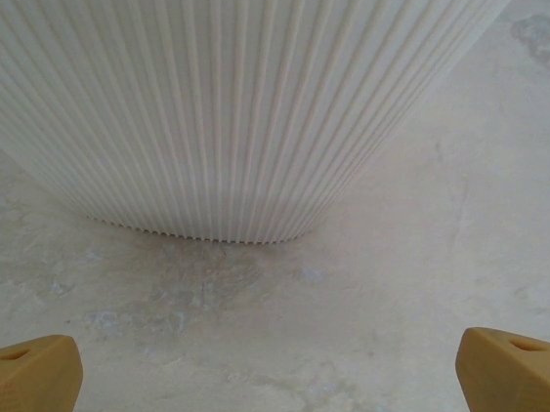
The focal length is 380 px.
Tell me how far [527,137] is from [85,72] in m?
0.319

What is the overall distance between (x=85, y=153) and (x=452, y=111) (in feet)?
0.892

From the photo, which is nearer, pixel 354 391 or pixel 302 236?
pixel 354 391

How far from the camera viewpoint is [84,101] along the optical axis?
0.374 ft

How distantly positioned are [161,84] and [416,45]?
0.067 m

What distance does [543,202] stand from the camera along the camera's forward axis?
0.277 meters

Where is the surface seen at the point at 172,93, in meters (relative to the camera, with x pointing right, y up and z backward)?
(-0.029, 0.032, -0.106)

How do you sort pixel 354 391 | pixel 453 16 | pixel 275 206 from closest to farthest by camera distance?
pixel 453 16 → pixel 275 206 → pixel 354 391

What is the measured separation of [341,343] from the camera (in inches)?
8.51

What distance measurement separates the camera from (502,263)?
0.824ft

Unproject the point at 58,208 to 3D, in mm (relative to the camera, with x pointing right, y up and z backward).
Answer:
(-134, -2, -229)

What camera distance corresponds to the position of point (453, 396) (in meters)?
0.212

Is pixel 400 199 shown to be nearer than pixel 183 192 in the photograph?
No

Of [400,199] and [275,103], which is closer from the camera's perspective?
[275,103]

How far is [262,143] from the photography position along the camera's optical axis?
129 millimetres

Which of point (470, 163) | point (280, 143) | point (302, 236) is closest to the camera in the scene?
point (280, 143)

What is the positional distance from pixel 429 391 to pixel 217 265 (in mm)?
138

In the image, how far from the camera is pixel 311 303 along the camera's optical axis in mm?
224

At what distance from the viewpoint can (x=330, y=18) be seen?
0.082 meters

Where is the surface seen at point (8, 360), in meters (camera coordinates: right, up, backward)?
(-0.054, -0.032, -0.075)

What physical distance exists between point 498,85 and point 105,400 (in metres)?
0.365

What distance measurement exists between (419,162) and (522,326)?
123 mm

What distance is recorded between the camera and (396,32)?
89 mm
